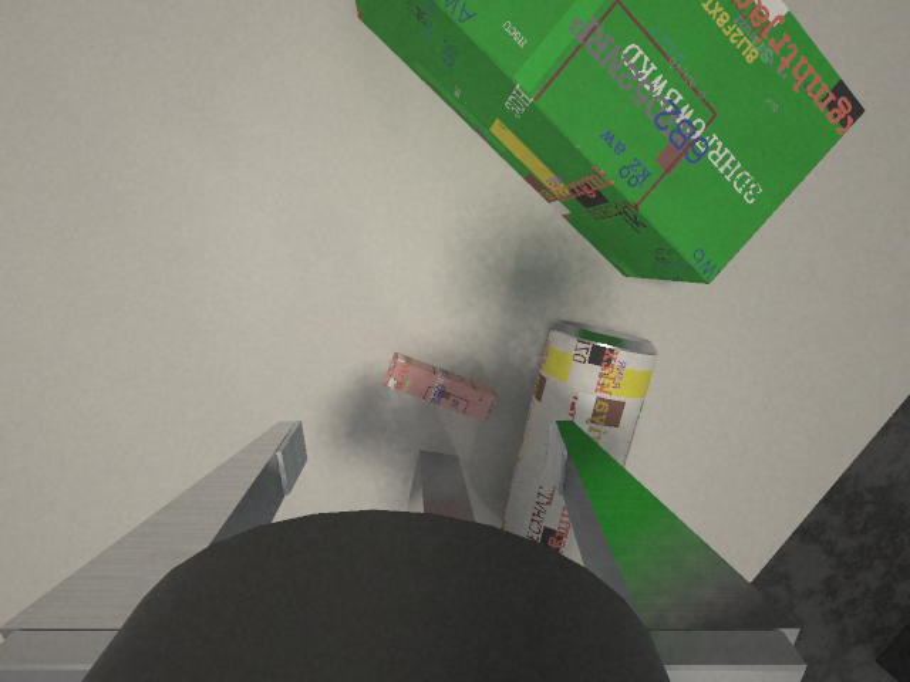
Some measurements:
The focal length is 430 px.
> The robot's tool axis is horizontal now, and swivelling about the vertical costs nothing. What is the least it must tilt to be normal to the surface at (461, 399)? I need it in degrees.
90°
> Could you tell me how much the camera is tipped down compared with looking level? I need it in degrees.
77°
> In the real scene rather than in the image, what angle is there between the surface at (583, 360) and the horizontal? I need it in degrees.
39°
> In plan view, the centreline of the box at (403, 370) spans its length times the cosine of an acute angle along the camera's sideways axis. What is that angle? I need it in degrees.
22°
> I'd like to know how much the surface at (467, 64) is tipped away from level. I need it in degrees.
90°
